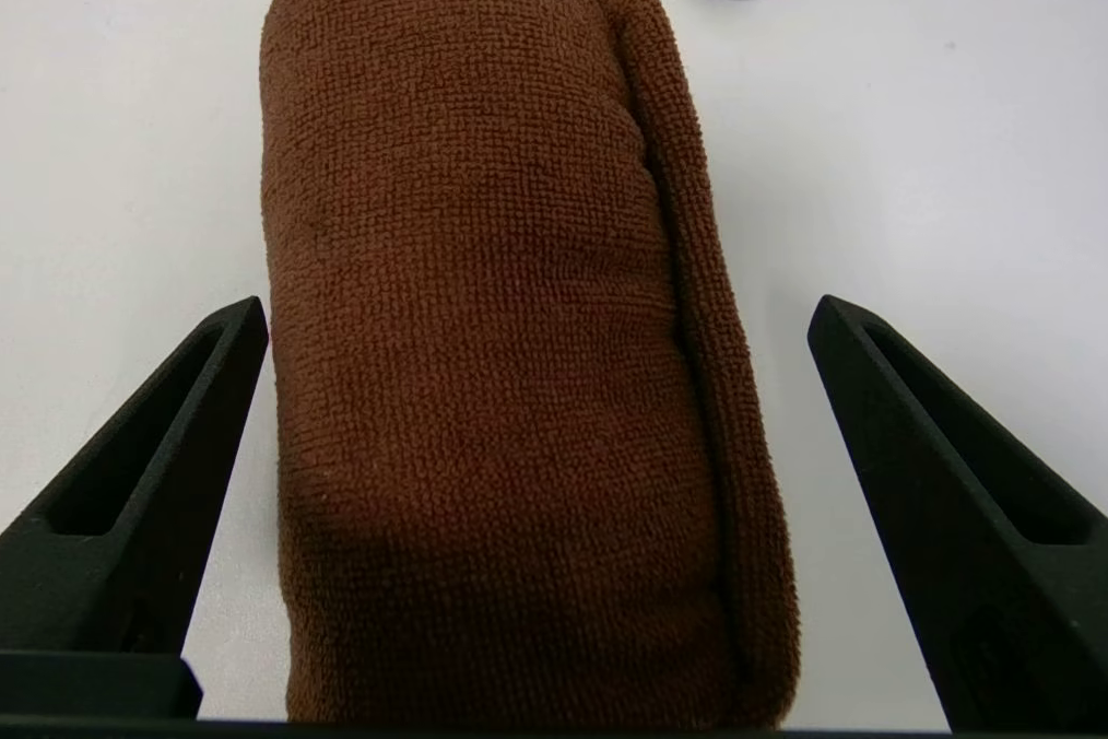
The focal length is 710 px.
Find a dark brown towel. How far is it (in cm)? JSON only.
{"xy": [534, 543], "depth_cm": 9.1}
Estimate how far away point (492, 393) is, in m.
0.096
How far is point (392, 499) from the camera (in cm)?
9.3
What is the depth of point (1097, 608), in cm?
6.5
